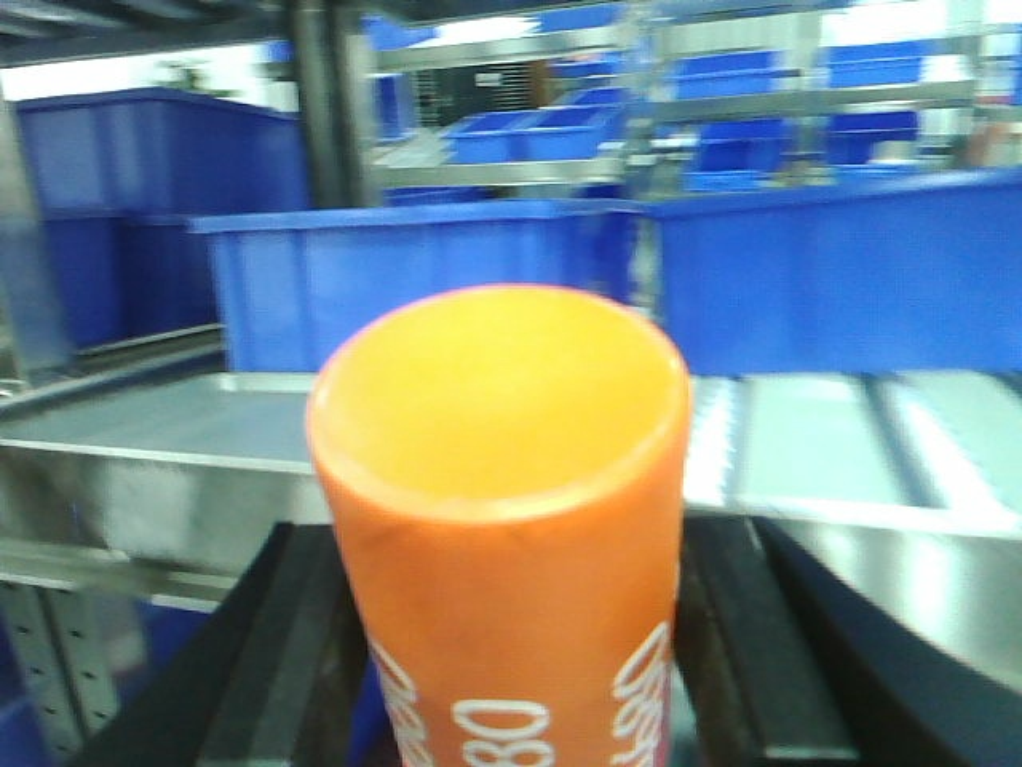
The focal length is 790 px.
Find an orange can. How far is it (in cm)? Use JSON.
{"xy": [503, 529], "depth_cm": 7.4}
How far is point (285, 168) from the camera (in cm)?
122.8
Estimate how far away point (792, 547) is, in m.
0.101
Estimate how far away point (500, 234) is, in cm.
68.3
